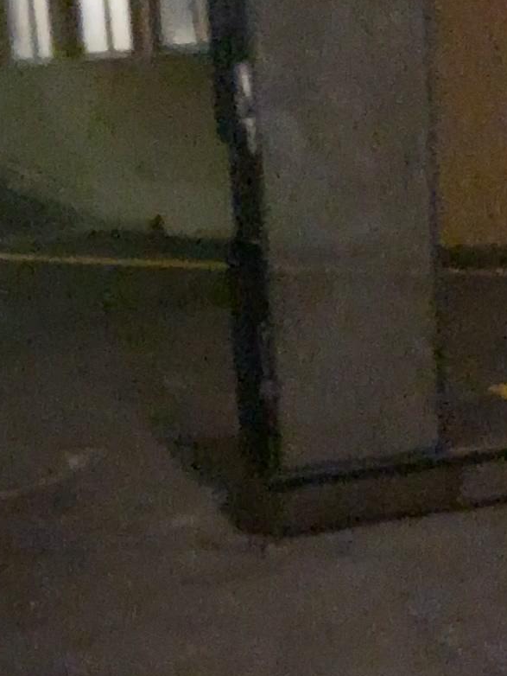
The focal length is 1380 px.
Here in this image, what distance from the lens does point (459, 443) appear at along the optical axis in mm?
4816

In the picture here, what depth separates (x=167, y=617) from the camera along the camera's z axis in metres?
3.99

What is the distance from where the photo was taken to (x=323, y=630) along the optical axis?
383 centimetres

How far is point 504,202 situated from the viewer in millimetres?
4754

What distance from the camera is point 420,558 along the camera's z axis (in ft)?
14.2

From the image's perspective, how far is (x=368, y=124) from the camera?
4.48m

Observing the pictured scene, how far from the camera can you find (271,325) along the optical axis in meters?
4.53

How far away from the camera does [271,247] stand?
14.7 feet
